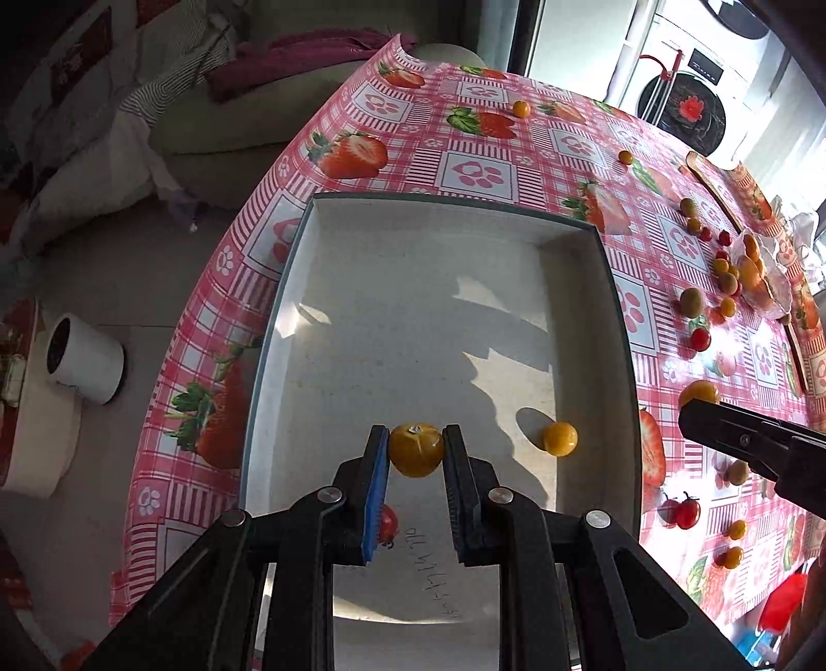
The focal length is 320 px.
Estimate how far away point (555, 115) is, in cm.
33.4
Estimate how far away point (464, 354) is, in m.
0.190
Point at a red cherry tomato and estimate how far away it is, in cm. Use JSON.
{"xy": [388, 524], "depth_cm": 14.3}
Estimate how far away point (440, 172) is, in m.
0.262
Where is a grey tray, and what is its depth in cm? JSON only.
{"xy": [615, 310], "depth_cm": 17.6}
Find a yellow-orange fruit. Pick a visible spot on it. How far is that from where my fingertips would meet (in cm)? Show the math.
Where the fingertips would meet: at (415, 435), depth ≈ 13.1 cm
Yellow-orange fruit: at (416, 450), depth ≈ 11.0 cm
Ahead = object depth - fingertip depth = 11.0 - 13.1 = -2.1 cm
Right of the fingertips ≈ 0.0 cm
Down from the fingertips ≈ 0.0 cm
Total distance = sqrt(ahead^2 + right^2 + down^2) = sqrt((-2.1)^2 + 0.0^2 + 0.0^2) = 2.1 cm
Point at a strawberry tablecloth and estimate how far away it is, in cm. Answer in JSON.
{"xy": [475, 171], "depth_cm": 26.6}
